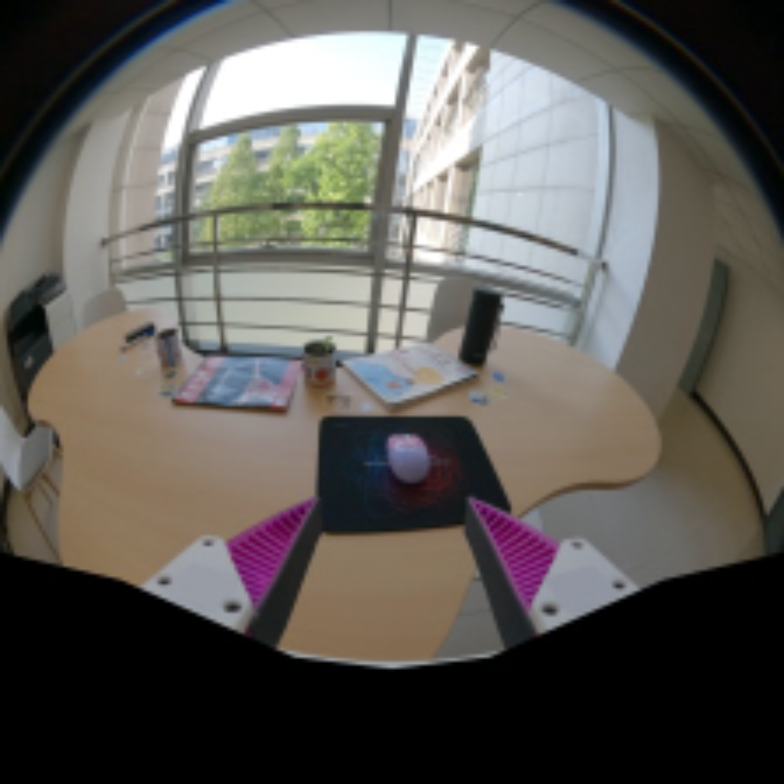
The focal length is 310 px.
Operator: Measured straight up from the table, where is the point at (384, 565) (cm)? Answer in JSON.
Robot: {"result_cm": 0.0}
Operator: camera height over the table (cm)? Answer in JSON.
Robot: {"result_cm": 37.5}
